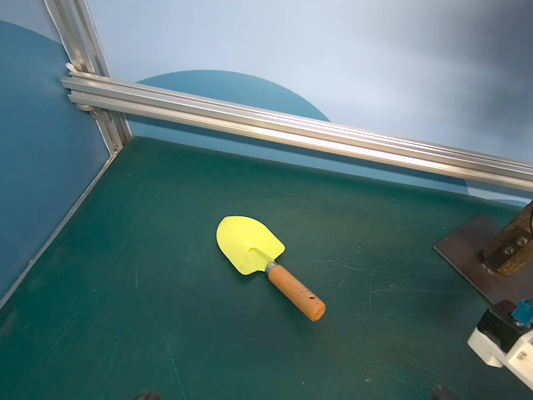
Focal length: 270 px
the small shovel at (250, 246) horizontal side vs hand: Left
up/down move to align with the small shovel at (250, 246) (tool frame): 8.2 centimeters down
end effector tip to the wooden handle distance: 21.5 centimeters
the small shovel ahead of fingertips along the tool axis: 25.4 centimeters
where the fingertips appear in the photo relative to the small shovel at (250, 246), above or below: Below
